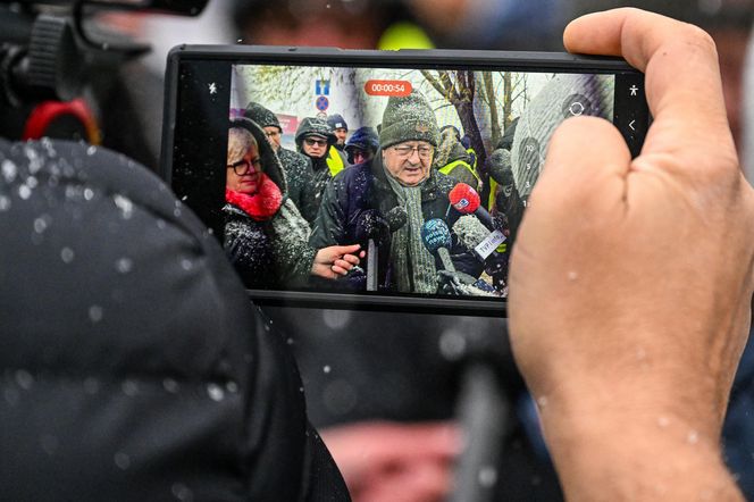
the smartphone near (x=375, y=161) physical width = 86 mm
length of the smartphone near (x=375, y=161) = 160 mm
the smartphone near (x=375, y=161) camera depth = 381 mm
